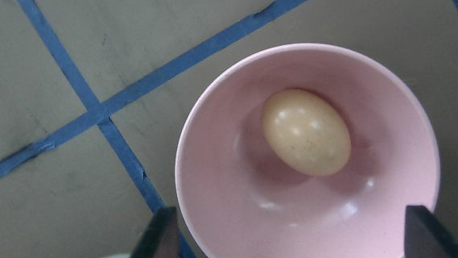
**Which side would I find the egg on relative to my fingers, left or right?
[A] right
[B] left**
[A] right

**Measured only along the gripper's pointing direction, how far away from the fingertips is the egg?
[A] 11.0 cm
[B] 5.5 cm**
[B] 5.5 cm

**Camera frame question: should the TCP go up or down to point at the egg?
[A] down
[B] up**
[B] up

